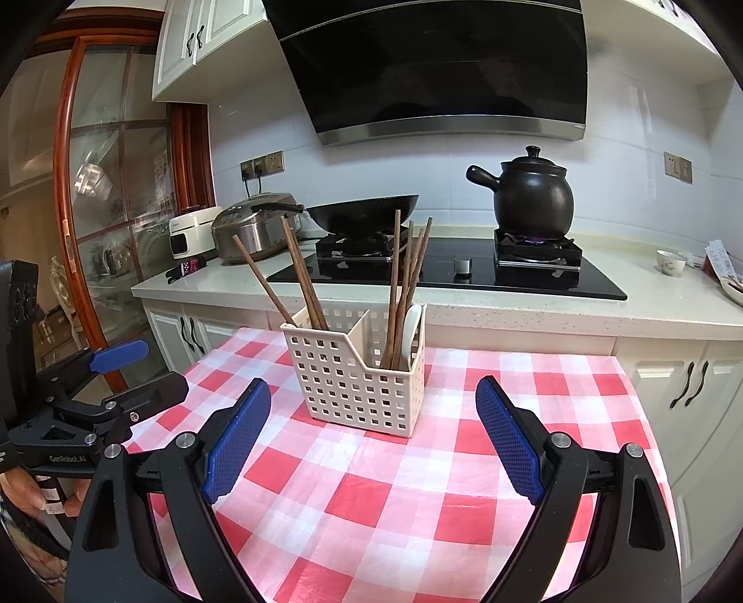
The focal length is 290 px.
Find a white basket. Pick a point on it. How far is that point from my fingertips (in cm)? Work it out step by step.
Where the fingertips would meet: at (375, 385), depth ≈ 12.9 cm
White basket: at (344, 384), depth ≈ 31.8 cm
Forward = object depth - fingertip depth = 31.8 - 12.9 = 18.9 cm
Right of the fingertips ≈ -3.4 cm
Down from the fingertips ≈ 5.2 cm
Total distance = √(forward² + right² + down²) = √(18.9² + (-3.4)² + 5.2²) = 19.9 cm
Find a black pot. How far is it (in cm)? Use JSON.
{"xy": [532, 200], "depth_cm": 53.0}
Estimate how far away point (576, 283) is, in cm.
46.8
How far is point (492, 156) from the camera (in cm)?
81.4
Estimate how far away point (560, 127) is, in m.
0.61
